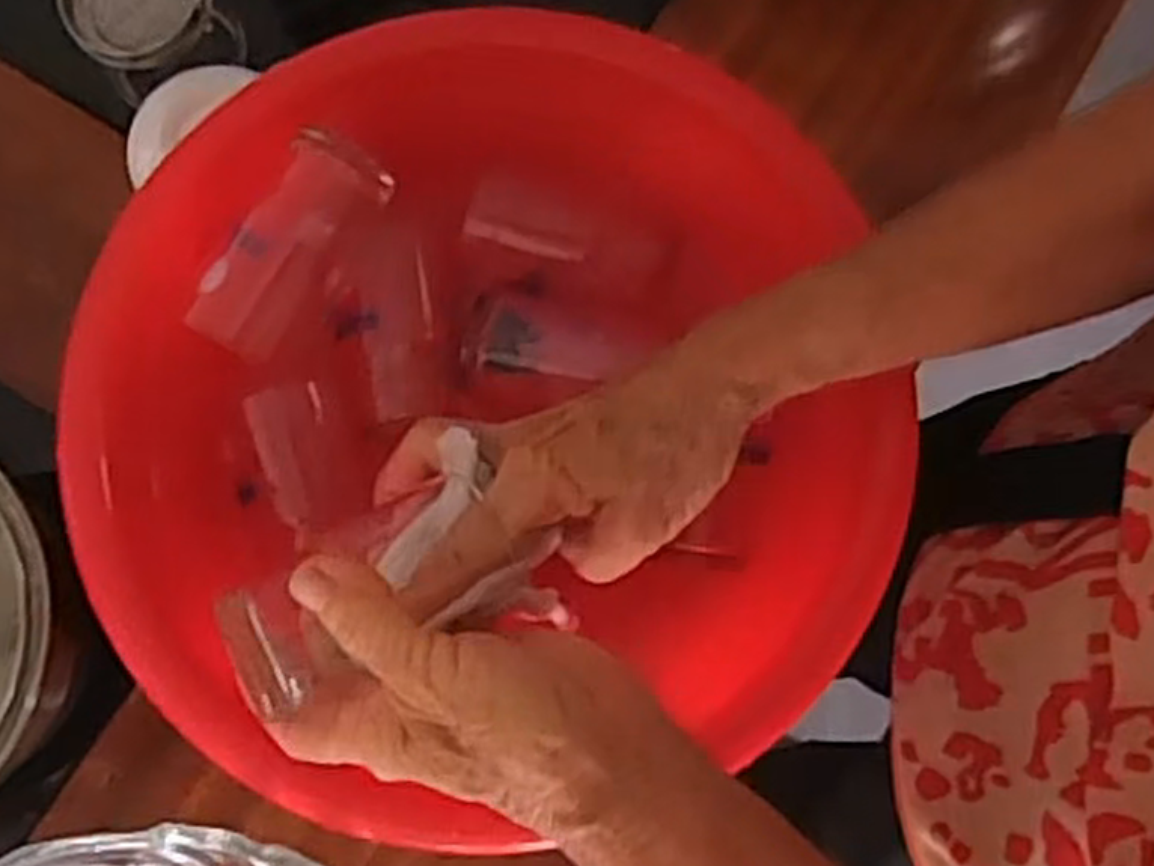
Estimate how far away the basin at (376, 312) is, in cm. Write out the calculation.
Endpoints: (56, 430), (916, 430)
True size ≈ 34.6 cm
Size in the image = 916 - 56 = 860 px
Focal length ≈ 1160 px
Depth = focal length × true size / size in the image = 1160 × 34.6 / 860 = 46.7 cm
